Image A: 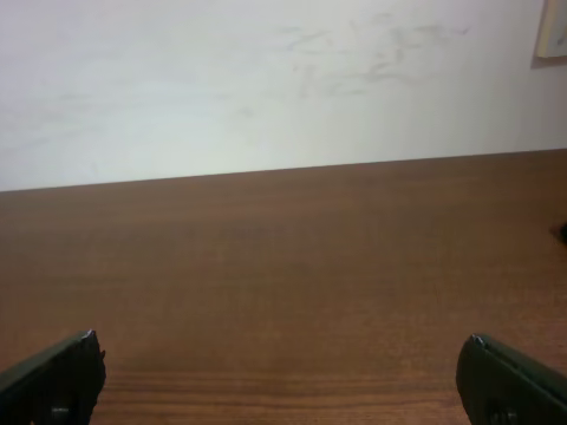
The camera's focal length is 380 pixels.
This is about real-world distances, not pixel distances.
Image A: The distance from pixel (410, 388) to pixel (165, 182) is 19.0 in.
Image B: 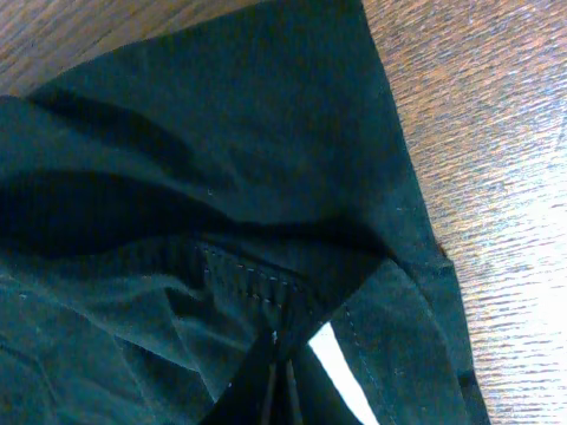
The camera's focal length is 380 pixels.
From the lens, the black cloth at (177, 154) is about 4.4 in away.
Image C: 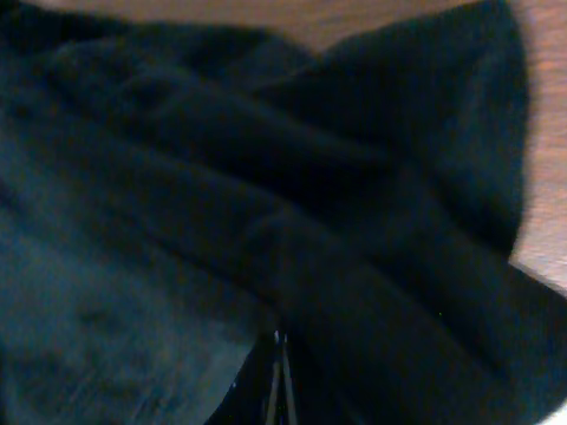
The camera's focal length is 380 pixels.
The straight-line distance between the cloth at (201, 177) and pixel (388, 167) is 2.8 in.
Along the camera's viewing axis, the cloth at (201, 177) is 6.0 in out.
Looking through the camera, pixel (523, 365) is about 5.0 in away.
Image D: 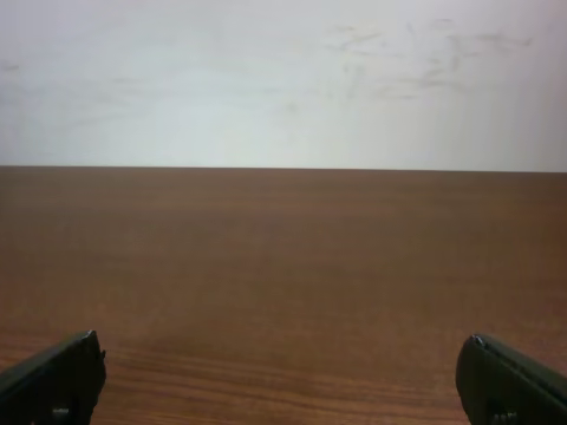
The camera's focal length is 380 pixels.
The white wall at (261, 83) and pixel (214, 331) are 15.1 in apart.
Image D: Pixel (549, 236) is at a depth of 17.1 in.
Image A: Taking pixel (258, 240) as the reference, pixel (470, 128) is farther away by 5.5 in.
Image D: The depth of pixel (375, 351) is 12.0 in.
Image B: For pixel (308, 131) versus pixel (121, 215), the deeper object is pixel (121, 215).
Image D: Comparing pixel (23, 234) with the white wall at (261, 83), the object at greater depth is the white wall at (261, 83).
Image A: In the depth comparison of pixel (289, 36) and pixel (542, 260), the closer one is pixel (542, 260).
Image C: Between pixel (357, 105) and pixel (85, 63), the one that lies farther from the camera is pixel (85, 63).
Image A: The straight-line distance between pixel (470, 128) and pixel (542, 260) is 11.1 in.
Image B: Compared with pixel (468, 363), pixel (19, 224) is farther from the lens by 1.0 in.
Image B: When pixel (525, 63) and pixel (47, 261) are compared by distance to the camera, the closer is pixel (525, 63).
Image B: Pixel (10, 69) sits 5.1 in from the camera.
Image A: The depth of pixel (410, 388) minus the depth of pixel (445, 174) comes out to -11.3 in.
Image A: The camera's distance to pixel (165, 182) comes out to 24.4 in.
